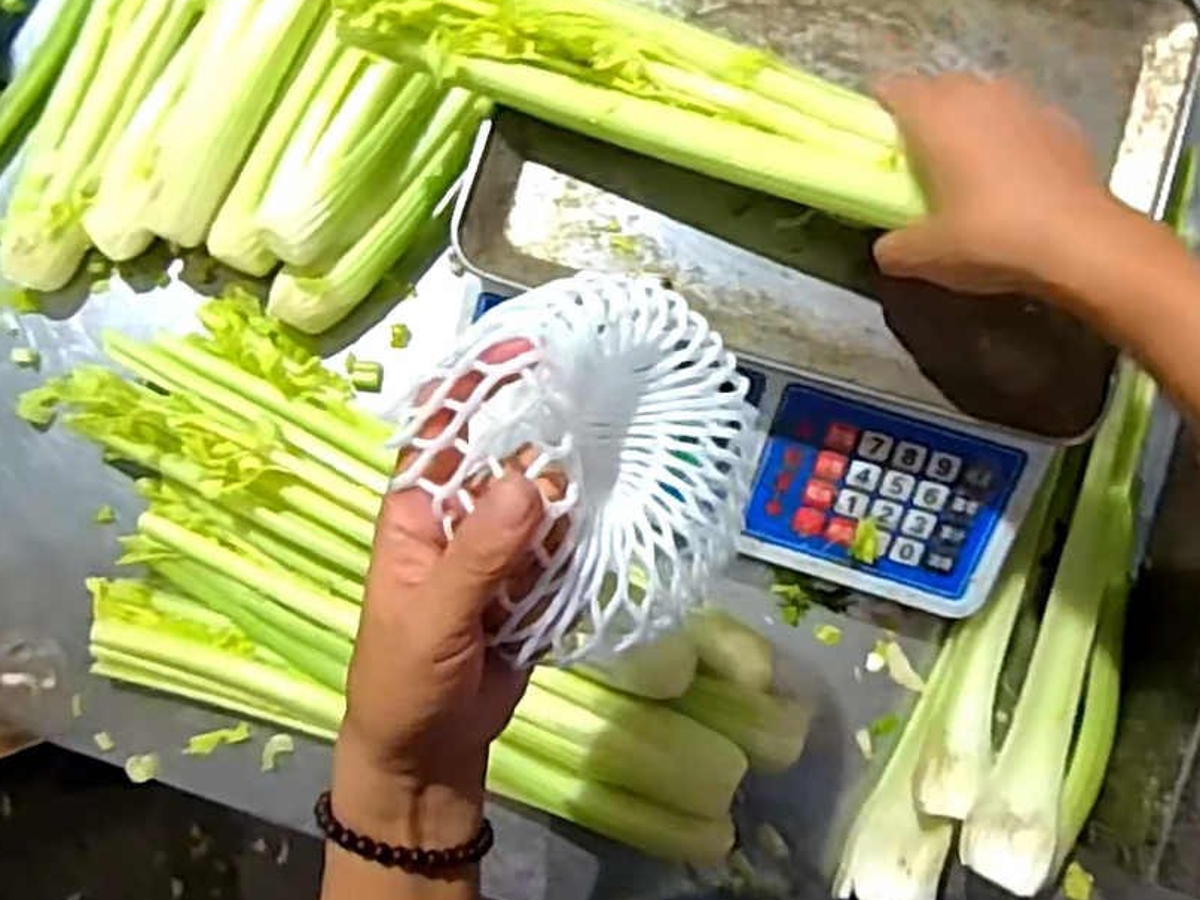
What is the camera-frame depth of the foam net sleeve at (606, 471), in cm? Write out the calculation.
Edges: (579, 275), (579, 665)
Physical size across the line of sight ≈ 12.9 cm
Size in pixels = 665 − 275 = 390 px
Focal length ≈ 970 px
Depth = focal length × physical size / size in pixels = 970 × 12.9 / 390 = 32.1 cm
